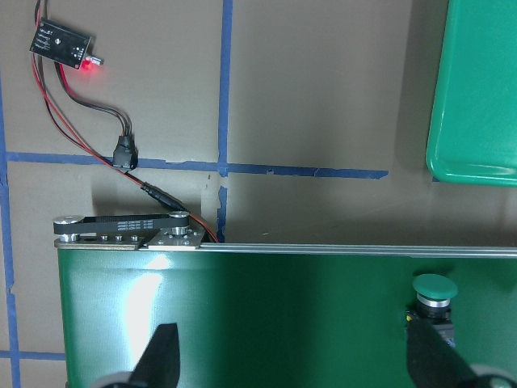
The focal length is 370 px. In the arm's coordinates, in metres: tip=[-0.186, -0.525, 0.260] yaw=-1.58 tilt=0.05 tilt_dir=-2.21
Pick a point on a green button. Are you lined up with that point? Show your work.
Green button: pixel (437, 287)
Spot straight below the gripper: (264, 213)
Gap right in the image ≈ 0.159 m
Gap up in the image ≈ -0.059 m
Image right, in the arm's axes = (cos(yaw), sin(yaw)) = (cos(-1.58), sin(-1.58)) = (-0.009, -1.000)
Image up, in the arm's axes = (-sin(yaw), cos(yaw)) = (1.000, -0.009)
Move = gap right × image right + gap up × image up = 0.159 × (-0.009, -1.000) + (-0.059) × (1.000, -0.009) = (-0.060, -0.158) m
Target = tip + move = (-0.186, -0.525) + (-0.060, -0.158) = (-0.246, -0.683) m
Distance to move = √((-0.060)² + (-0.158)²) = 0.169 m
Lined up (within 0.02 m)? 0.169 ≥ 0.02, so no
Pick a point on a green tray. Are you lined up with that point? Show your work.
Green tray: pixel (472, 133)
Spot straight below the gripper: (264, 213)
Gap right in the image ≈ 0.234 m
Gap up in the image ≈ 0.083 m
Image right, in the arm's axes = (cos(yaw), sin(yaw)) = (cos(-1.58), sin(-1.58)) = (-0.009, -1.000)
Image up, in the arm's axes = (-sin(yaw), cos(yaw)) = (1.000, -0.009)
Move = gap right × image right + gap up × image up = 0.234 × (-0.009, -1.000) + 0.083 × (1.000, -0.009) = (0.081, -0.235) m
Target = tip + move = (-0.186, -0.525) + (0.081, -0.235) = (-0.105, -0.760) m
Distance to move = √(0.081² + (-0.235)²) = 0.249 m
Lined up (within 0.02 m)? 0.249 ≥ 0.02, so no
